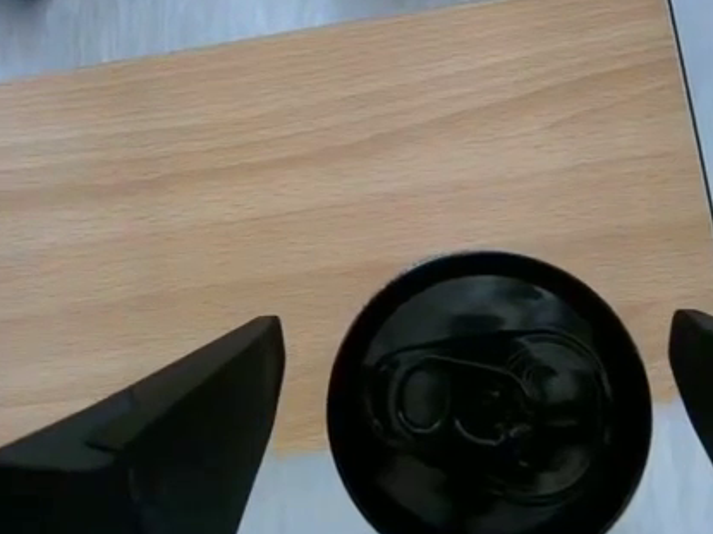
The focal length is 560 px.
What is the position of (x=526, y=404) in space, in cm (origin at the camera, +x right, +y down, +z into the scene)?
(2.9, 2.3, 9.2)

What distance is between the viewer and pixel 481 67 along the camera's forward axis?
9.92 inches

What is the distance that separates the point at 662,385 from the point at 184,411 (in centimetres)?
22.7

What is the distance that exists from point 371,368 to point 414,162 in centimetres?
17.2

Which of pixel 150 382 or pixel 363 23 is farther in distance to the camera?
pixel 363 23

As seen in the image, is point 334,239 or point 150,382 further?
point 334,239

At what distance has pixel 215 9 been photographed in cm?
32.4

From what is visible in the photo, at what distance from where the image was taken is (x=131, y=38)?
33.1 centimetres

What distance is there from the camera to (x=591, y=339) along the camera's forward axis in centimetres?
9.1

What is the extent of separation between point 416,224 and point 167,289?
4.73 inches

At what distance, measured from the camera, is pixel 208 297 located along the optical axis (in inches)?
10.55

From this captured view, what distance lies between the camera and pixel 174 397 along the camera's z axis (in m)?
0.07

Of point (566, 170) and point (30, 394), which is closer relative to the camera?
point (566, 170)

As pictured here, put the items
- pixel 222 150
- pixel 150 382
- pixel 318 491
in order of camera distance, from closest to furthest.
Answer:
1. pixel 150 382
2. pixel 222 150
3. pixel 318 491

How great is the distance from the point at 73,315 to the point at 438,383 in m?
0.24

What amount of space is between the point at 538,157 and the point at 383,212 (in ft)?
0.25

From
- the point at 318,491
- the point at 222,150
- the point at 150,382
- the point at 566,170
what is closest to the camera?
the point at 150,382

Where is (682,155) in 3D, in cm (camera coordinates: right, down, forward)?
(14.8, -5.1, 23.5)

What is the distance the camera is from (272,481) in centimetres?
30.4

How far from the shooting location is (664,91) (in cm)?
23.7

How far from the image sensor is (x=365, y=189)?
258 millimetres

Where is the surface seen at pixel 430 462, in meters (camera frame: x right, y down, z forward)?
(0.013, 0.033, 0.095)

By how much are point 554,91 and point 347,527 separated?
0.793 ft
